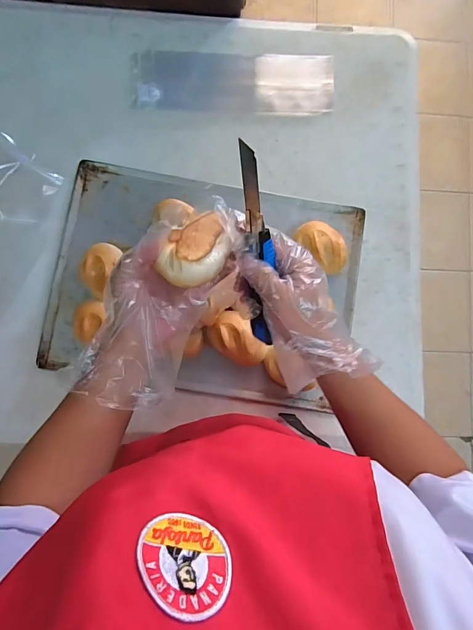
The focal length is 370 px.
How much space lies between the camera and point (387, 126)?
61.6 centimetres

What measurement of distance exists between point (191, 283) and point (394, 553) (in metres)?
0.241

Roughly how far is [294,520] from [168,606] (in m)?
0.083

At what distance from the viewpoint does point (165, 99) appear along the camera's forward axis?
1.970ft

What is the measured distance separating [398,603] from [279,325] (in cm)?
20.9

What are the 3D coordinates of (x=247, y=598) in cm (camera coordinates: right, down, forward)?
(0.6, 13.8, 18.2)

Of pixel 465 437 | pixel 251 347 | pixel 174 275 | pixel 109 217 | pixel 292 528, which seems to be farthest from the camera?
pixel 465 437

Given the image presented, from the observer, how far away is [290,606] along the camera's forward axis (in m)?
0.182

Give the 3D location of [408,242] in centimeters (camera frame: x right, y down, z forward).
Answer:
(27.3, -11.5, 59.5)

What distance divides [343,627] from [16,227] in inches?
22.75

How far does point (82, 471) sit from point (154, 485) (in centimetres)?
12.8

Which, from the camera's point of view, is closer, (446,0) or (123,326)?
(123,326)

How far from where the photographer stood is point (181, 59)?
60.1 centimetres

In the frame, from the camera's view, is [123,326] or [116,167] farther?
[116,167]

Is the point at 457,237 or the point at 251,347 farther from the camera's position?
the point at 457,237

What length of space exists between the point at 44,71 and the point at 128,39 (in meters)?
0.140

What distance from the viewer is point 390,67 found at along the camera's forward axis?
616 mm

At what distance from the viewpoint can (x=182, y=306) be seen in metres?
0.370

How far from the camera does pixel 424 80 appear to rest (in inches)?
52.30

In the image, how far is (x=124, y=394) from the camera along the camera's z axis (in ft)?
1.124

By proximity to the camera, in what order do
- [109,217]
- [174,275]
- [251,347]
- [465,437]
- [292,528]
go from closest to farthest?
[292,528] < [174,275] < [251,347] < [109,217] < [465,437]

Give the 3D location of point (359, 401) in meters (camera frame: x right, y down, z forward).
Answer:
(0.117, 0.082, 0.355)

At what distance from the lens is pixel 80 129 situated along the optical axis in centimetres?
58.4
